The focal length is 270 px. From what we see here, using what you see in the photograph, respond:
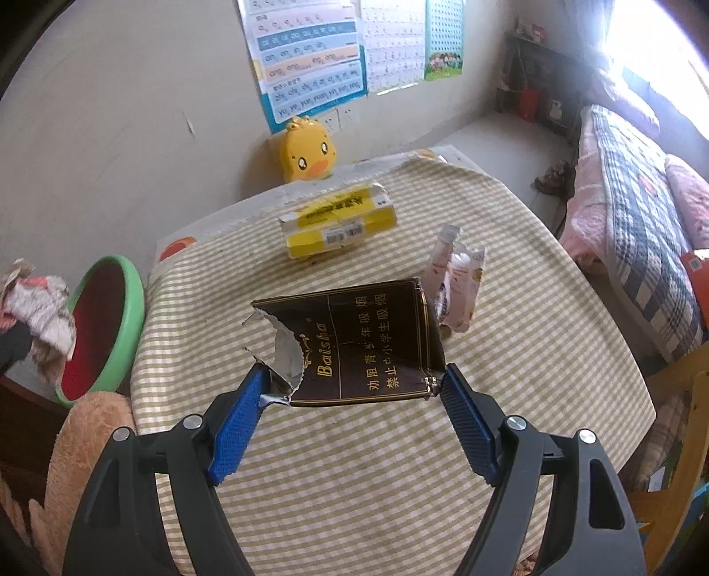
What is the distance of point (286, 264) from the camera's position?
0.291 metres

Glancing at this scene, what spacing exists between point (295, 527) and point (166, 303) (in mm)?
275

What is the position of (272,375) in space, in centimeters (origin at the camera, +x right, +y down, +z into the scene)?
(-3.5, 3.2, 10.7)

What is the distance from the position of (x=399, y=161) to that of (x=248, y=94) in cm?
43.4

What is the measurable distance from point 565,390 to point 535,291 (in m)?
0.112

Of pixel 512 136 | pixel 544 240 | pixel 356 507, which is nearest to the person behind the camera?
pixel 356 507

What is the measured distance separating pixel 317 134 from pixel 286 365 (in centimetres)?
71.0

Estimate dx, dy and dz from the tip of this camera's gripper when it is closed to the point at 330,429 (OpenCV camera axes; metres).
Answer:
(-0.021, 0.069, 0.073)

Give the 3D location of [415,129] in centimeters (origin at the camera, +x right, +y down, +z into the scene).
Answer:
(27.3, -77.1, 104.8)

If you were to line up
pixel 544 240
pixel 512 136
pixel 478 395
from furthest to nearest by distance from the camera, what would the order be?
pixel 512 136 > pixel 544 240 > pixel 478 395

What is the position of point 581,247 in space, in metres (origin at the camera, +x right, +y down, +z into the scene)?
(0.317, -0.071, 0.280)

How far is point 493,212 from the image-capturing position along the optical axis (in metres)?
0.310

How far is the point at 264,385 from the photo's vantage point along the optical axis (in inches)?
3.98

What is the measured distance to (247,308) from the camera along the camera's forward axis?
0.867 feet

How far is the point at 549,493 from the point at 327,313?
24.5 centimetres

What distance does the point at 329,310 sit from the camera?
107 mm

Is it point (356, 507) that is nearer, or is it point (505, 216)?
point (356, 507)

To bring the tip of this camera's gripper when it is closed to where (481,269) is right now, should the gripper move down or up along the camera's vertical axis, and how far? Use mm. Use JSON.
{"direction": "up", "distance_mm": 63}

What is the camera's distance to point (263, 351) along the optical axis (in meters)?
0.241

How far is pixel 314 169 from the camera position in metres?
0.687

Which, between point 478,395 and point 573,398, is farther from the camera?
point 573,398

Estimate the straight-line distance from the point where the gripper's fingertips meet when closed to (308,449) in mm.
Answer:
114

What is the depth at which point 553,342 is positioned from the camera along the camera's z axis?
219 mm

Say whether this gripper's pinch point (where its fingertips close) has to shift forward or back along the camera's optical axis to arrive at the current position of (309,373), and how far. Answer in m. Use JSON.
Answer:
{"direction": "back", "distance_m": 0.021}

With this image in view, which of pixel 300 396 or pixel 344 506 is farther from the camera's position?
pixel 344 506

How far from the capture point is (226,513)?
161 millimetres

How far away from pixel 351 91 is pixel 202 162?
20.25 inches
